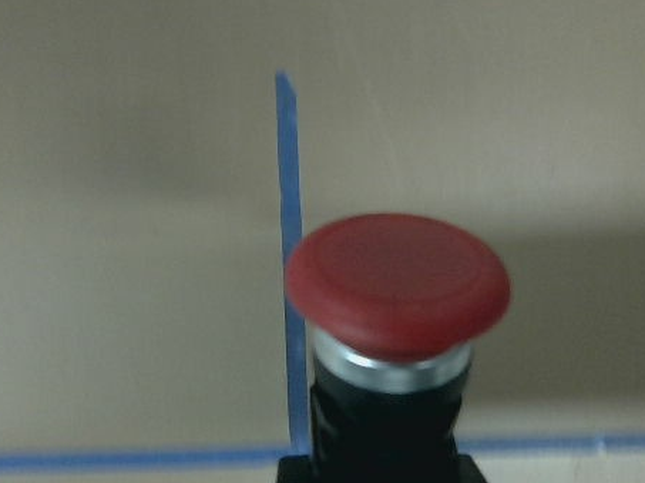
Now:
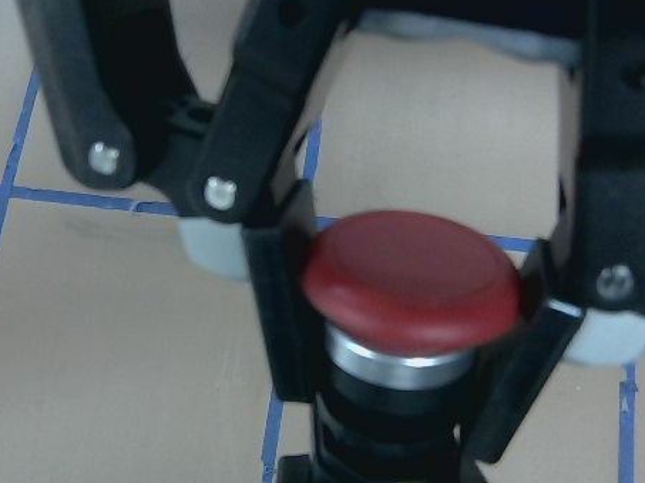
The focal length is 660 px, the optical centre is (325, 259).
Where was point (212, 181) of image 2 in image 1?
moved
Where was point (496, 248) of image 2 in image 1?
moved
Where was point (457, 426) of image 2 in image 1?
moved
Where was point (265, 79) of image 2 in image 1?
moved
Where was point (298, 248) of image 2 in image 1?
moved
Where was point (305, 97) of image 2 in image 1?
moved
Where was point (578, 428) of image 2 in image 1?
out of view
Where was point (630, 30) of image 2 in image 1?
moved
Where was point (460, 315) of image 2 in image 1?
moved
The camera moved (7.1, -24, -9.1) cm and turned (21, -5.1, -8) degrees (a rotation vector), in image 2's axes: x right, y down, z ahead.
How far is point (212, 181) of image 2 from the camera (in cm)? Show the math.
Same point in image 1: it moved, so can't triangulate
Depth by eye ≈ 10.4 cm
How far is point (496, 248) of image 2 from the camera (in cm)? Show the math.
Same point in image 1: it moved, so can't triangulate
Depth by eye ≈ 12.1 cm
